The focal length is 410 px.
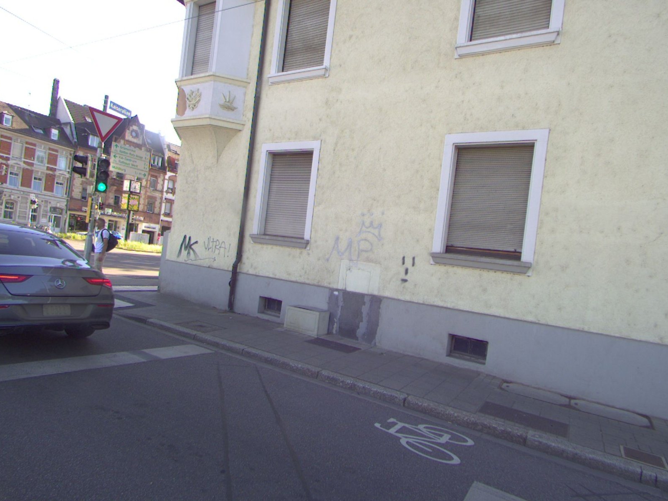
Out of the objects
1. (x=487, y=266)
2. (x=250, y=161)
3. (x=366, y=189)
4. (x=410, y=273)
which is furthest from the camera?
(x=250, y=161)

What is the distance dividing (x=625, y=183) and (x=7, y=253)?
7.65 metres

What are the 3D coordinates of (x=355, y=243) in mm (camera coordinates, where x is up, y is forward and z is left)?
(122, 7620, -394)

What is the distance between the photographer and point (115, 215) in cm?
5820

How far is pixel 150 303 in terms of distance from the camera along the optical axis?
357 inches

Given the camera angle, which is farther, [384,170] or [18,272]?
[384,170]

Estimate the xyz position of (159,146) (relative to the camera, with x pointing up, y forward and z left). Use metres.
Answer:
(16.48, 68.51, 28.87)

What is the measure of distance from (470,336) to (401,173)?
2.89 m

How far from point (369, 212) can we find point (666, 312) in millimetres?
4496

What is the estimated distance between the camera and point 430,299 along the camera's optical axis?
6.82 m

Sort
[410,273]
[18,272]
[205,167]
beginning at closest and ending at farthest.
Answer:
[18,272] < [410,273] < [205,167]

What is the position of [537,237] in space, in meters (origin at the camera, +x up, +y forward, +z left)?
(0.19, 6.07, -2.99)

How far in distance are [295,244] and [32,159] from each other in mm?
56995

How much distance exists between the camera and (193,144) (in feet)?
32.5

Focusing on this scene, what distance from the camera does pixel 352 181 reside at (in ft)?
25.4

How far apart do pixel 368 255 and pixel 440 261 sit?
1345mm

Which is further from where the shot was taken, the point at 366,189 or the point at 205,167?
the point at 205,167

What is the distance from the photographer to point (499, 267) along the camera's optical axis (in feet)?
20.4

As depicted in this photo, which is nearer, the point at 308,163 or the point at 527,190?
the point at 527,190

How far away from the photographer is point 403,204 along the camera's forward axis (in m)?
7.19

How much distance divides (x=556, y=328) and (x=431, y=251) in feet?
7.02

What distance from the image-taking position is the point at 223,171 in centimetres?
958

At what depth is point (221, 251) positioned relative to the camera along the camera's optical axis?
941 cm
